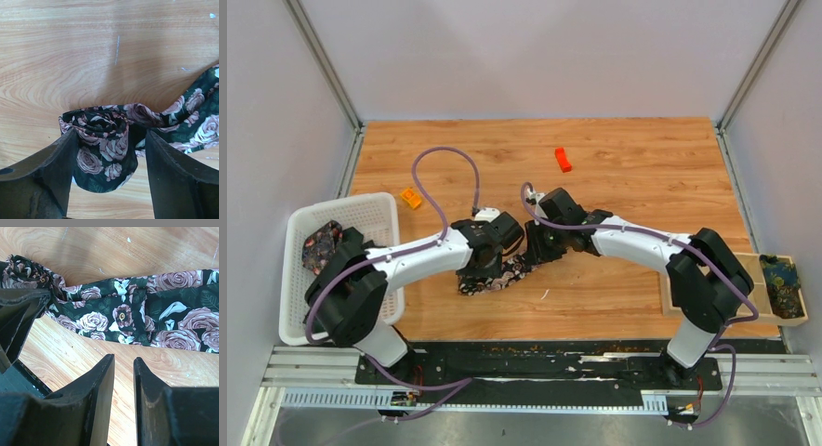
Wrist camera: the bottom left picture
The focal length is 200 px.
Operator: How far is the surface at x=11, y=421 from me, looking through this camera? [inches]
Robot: Roughly 1.3 in.
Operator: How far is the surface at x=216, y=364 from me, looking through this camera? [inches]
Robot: Roughly 6.3 in.
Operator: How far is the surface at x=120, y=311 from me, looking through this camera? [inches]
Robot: Roughly 7.2 in.
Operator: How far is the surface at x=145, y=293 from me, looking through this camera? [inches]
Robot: Roughly 6.4 in.
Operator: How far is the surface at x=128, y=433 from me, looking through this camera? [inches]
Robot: Roughly 9.7 in.
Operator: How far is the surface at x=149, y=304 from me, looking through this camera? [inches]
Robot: Roughly 6.4 in.
